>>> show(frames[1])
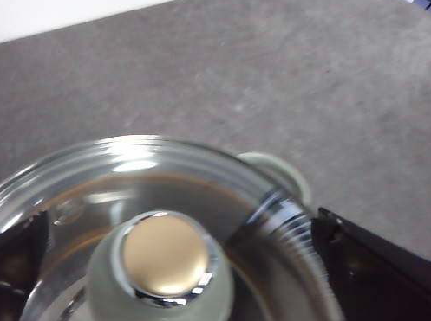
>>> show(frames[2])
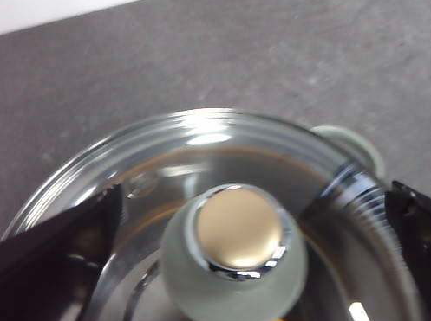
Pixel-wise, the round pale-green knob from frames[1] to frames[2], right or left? Right
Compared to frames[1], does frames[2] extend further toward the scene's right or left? Left
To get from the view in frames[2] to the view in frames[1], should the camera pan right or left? Right
